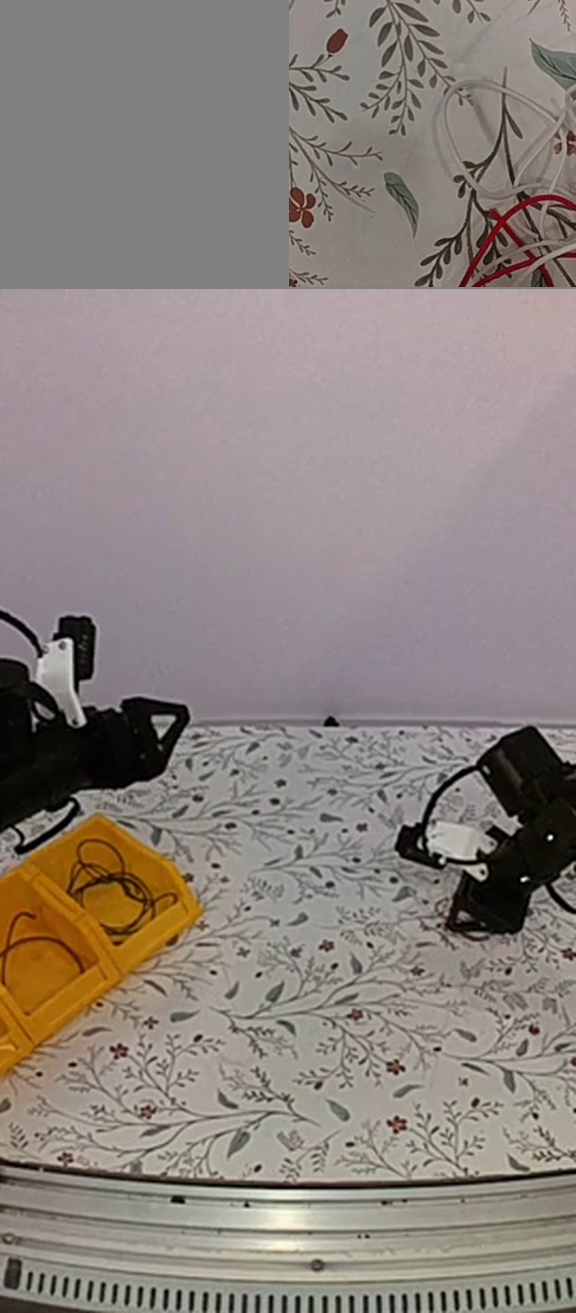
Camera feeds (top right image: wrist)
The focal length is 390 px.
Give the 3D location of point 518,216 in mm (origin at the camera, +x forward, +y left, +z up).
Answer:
(140, -32, -27)

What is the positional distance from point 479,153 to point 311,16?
0.264ft

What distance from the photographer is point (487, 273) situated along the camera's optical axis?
141mm

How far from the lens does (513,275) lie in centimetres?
14.1

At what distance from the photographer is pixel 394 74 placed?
0.448ft

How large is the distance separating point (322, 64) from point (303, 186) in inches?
1.77

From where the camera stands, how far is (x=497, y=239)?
0.141 m

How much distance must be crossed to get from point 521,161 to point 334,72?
0.076m

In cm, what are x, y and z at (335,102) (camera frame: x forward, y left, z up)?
(13.6, 3.5, 1.5)

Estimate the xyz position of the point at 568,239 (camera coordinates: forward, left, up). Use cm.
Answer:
(14.2, -5.2, -3.8)

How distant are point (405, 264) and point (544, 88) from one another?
8.3 cm

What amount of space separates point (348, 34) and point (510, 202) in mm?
85

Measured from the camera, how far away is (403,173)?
13.8 cm

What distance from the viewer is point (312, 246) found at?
0.138 m

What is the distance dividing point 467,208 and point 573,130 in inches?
1.94

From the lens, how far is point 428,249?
140 mm

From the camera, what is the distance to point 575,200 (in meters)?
0.141

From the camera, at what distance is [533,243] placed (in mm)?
141
